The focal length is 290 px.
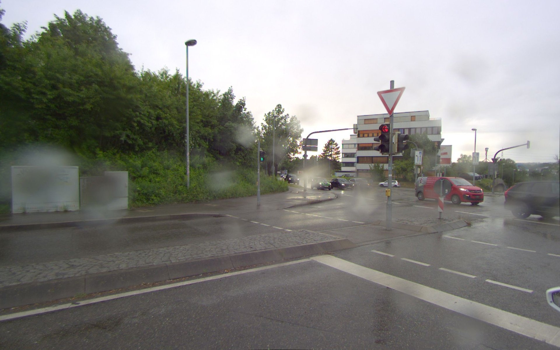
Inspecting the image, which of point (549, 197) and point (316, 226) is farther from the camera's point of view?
point (549, 197)

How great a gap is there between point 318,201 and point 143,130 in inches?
435

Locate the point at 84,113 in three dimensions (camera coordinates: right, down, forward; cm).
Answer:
(-905, -281, 1316)

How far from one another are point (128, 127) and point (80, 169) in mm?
2940

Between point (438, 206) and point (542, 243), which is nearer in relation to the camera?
point (542, 243)

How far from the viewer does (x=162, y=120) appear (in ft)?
54.7

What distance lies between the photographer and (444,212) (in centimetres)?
1013

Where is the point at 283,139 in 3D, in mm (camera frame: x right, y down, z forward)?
(209, -6047, 47914)

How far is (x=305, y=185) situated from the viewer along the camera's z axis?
118 feet

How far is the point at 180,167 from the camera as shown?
16.2m

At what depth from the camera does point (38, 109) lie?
1212 cm

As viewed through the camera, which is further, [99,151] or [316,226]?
[99,151]

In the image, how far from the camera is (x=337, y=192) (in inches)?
1028

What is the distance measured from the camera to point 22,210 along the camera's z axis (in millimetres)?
9615

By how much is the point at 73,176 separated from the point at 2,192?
2008 mm

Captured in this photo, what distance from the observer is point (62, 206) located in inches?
404

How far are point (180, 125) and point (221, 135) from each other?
4.80 metres

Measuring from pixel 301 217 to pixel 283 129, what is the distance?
37245mm

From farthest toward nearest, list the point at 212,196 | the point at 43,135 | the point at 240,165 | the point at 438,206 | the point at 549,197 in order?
the point at 240,165 → the point at 212,196 → the point at 43,135 → the point at 549,197 → the point at 438,206

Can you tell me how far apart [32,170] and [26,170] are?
16 centimetres

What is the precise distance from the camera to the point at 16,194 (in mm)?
9542

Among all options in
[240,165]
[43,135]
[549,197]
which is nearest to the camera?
[549,197]

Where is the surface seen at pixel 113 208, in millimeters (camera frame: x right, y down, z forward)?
(-6579, 1181, 11222)
